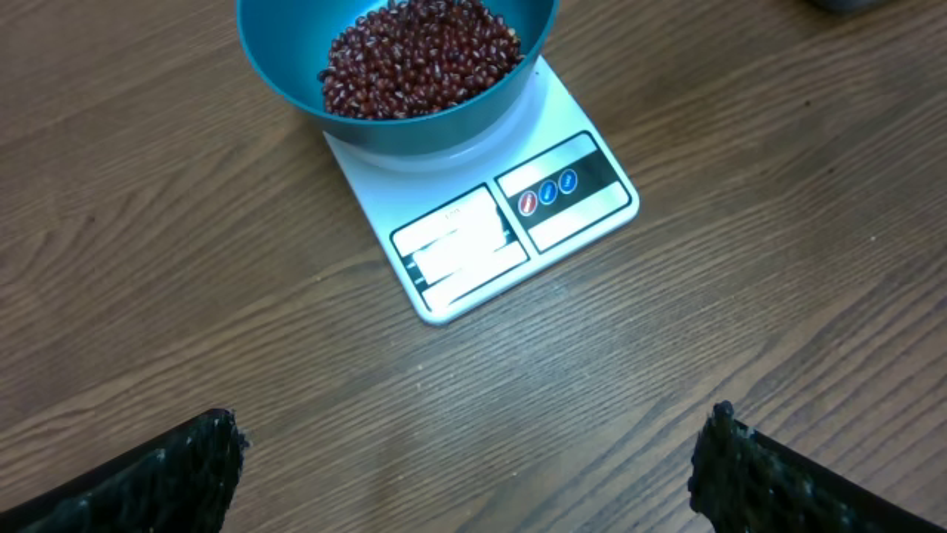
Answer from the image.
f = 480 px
if the hand moves 10 centimeters straight ahead, does it still fall short of the small white rectangular scale at pixel column 484, row 208
Yes or no?
Answer:
yes
if the hand moves 12 centimeters straight ahead, does it still fall short of the bowl at pixel column 290, row 28
Yes or no?
Answer:
yes
Estimate the vertical offset, in the gripper's own frame, from the end-effector axis to the bowl at pixel column 290, row 28. [cm] A rough figure will do. Positive means up.
Answer:
7
Would you say the bowl at pixel column 290, row 28 is left or right of the gripper?
Answer:
left
Is the gripper lined up with the small white rectangular scale at pixel column 484, row 208 to within 5 centimeters? Yes or no?
Answer:
yes
